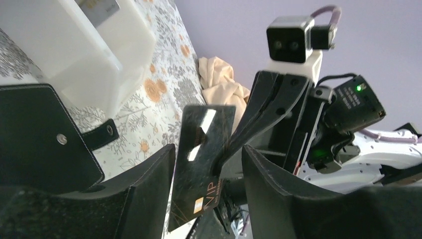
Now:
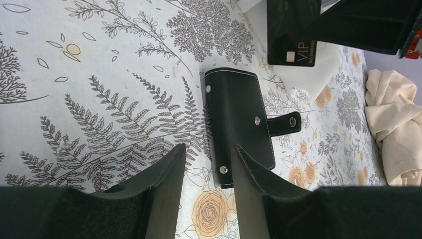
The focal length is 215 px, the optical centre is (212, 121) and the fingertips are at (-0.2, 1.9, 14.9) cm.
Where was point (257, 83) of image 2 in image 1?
[57, 97]
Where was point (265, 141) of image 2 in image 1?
[87, 157]
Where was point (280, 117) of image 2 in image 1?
[99, 128]
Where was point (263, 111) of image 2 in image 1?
[73, 126]
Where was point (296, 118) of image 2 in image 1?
[111, 126]
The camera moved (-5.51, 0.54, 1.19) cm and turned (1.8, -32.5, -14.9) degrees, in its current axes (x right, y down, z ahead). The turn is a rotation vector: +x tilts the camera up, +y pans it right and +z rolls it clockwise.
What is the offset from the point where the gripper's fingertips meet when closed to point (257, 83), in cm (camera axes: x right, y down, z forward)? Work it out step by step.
Match in image 1: (57, 97)
Lens distortion: small
Corrected for the turn = (57, 97) rotated by (-1.8, 32.5, 14.9) degrees = (207, 90)
Shift in x = 207 - 257 = -50 px
Pixels from centre = 207 - 212 = -5 px
Depth = (focal length × move right - pixels from centre × move ahead) / shift = (215 × (-5.51) - (-5) × 1.19) / (-50) = (-1184.65 - (-5.95)) / (-50) = -1178.7 / (-50) = 23.6 cm
Right of the camera = (x - centre x) × depth / focal length = (257 - 212) × 23.6 / 215 = 4.9 cm
Down from the camera = (y - centre y) × depth / focal length = (83 - 121) × 23.6 / 215 = -4.2 cm
Offset = (right, down, depth) - fingertips = (4.9, -4.2, 23.6) - (-0.2, 1.9, 14.9) = (5.1, -6.1, 8.7) cm
Between the fingers? no
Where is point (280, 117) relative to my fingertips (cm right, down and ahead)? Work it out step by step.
Match in image 1: (99, 128)
Lens distortion: small
Corrected for the turn = (99, 128) rotated by (-1.8, 32.5, 14.9) degrees = (230, 123)
Shift in x = 230 - 280 = -50 px
Pixels from centre = 230 - 212 = 18 px
Depth = (focal length × move right - pixels from centre × move ahead) / shift = (215 × (-5.51) - 18 × 1.19) / (-50) = (-1184.65 - 21.42) / (-50) = -1206.07 / (-50) = 24.1 cm
Right of the camera = (x - centre x) × depth / focal length = (280 - 212) × 24.1 / 215 = 7.6 cm
Down from the camera = (y - centre y) × depth / focal length = (117 - 121) × 24.1 / 215 = -0.4 cm
Offset = (right, down, depth) - fingertips = (7.6, -0.4, 24.1) - (-0.2, 1.9, 14.9) = (7.8, -2.3, 9.2) cm
Between the fingers? no
